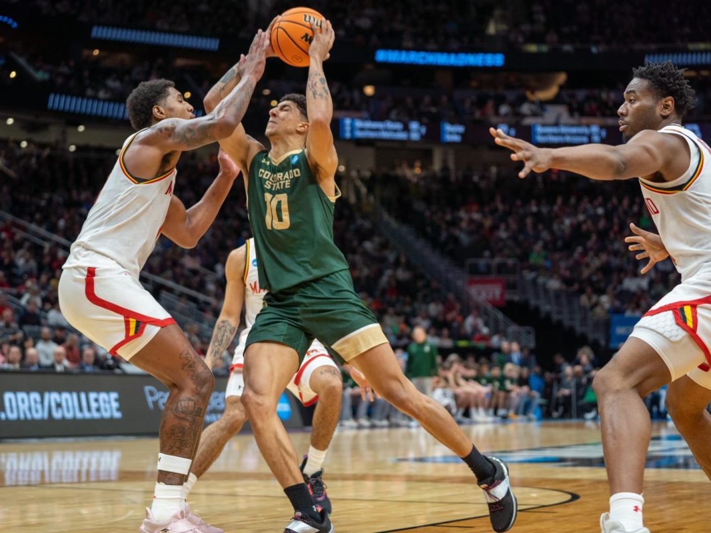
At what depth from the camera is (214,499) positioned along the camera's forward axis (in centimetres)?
754

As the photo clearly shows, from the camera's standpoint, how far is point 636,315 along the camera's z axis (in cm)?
2684

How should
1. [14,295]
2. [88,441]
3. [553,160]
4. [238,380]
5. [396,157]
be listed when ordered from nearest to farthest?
[553,160], [238,380], [88,441], [14,295], [396,157]

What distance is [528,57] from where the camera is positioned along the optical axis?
36775mm

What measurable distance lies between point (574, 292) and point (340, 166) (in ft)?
35.2

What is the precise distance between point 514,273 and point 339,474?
21.5 meters

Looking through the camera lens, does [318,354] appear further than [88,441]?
No

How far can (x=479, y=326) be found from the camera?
2673 cm

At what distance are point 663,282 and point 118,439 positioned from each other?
63.0 ft

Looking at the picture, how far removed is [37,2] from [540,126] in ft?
57.7

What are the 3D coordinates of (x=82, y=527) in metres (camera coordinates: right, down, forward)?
(-1.70, 1.63, 5.99)

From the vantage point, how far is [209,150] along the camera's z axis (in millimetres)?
35184

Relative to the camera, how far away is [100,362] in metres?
17.4

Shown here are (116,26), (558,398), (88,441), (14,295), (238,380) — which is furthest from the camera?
(116,26)

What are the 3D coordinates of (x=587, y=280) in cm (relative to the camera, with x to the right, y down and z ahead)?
(723, 45, 3011)

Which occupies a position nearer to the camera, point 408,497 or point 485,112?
point 408,497

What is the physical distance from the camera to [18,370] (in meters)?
14.2

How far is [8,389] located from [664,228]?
11493 mm

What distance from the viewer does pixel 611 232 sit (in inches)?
1294

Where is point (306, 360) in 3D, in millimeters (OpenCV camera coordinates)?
(-370, 717, 7324)

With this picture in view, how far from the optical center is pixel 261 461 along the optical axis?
11401 mm

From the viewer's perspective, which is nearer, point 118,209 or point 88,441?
point 118,209

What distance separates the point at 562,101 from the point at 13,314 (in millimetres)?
24640
